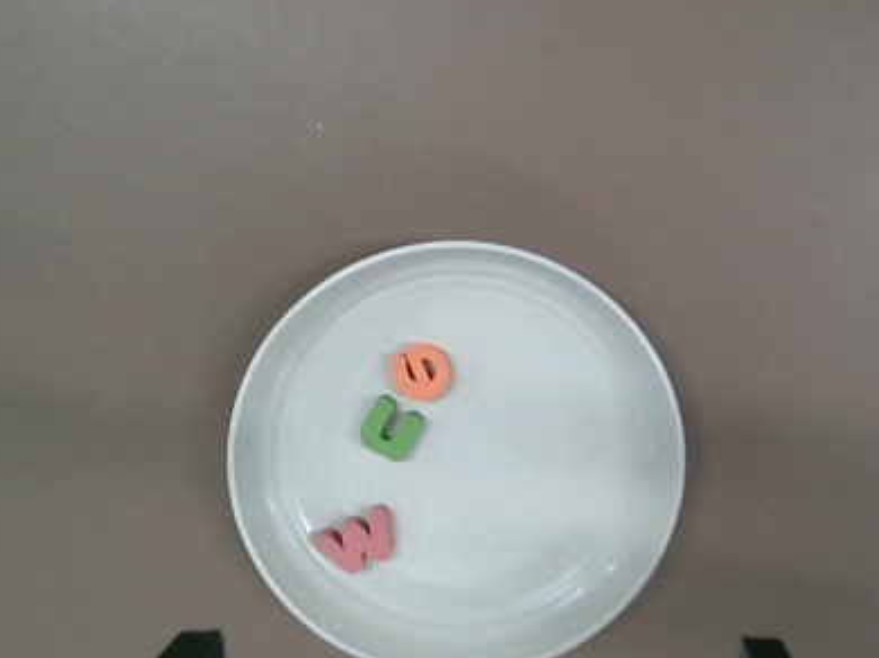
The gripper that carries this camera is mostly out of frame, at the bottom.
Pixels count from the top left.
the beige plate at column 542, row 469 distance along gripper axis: 236 mm
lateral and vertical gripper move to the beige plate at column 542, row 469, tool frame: 11 mm right, 28 mm down
